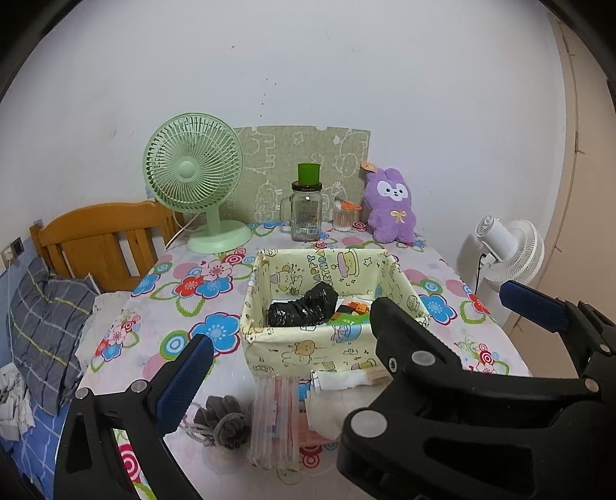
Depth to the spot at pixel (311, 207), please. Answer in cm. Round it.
54 cm
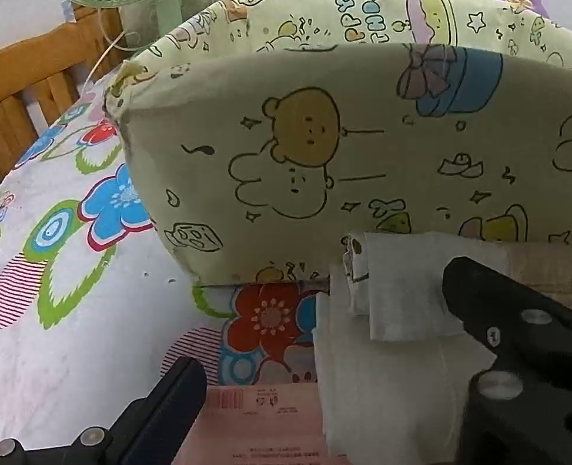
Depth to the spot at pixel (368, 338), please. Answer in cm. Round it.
10 cm
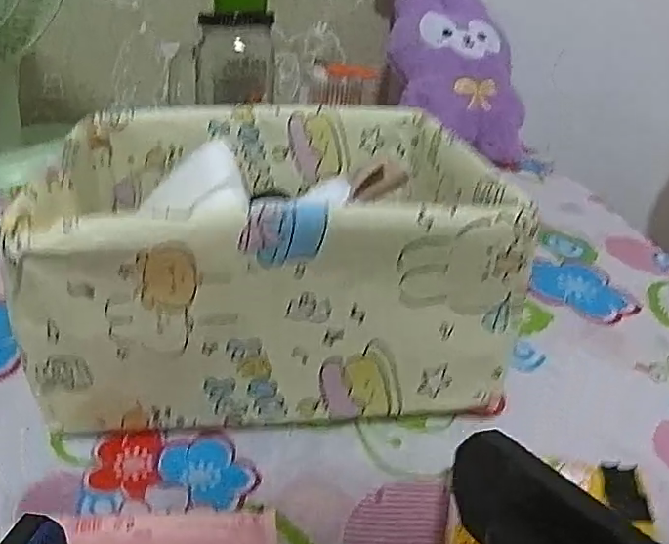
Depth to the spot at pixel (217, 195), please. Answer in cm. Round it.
23 cm
